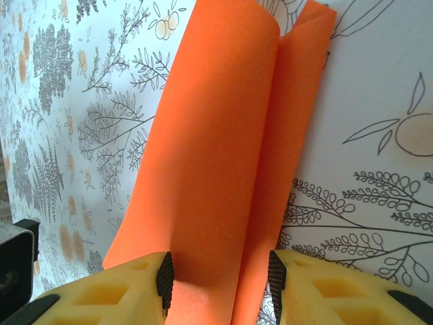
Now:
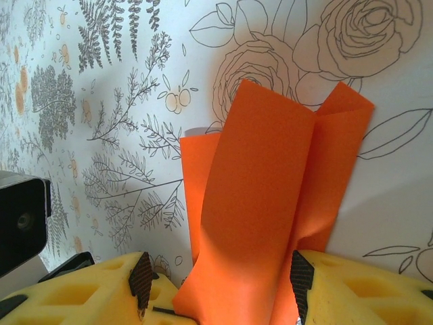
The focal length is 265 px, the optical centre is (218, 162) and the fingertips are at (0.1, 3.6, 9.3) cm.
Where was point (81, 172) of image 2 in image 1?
[76, 128]
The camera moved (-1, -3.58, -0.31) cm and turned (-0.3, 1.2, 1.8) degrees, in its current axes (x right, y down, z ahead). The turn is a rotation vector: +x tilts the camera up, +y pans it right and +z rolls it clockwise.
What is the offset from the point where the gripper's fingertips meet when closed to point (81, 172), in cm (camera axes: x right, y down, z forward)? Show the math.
In image 1: (76, 128)
Lens distortion: small
Without the rotation = (76, 128) rotated by (0.3, -1.2, -1.8) degrees = (68, 131)
Shift in y = 131 - 172 = -41 px
Pixels from centre = 131 - 162 = -31 px
Depth = (focal length · move down - pixels from centre · move ahead) / shift = (265 · (-3.58) - (-31) · (-0.31)) / (-41) = (-948.7 - 9.61) / (-41) = -958.31 / (-41) = 23.4 cm
Right of the camera ≈ -12.2 cm
Down from the camera ≈ 1.0 cm
From the fingertips = (right, down, depth) - fingertips = (-12.2, 1.0, 23.4) - (0.1, 3.6, 9.3) = (-12.3, -2.6, 14.1) cm
Is that point where the fingertips would close? no
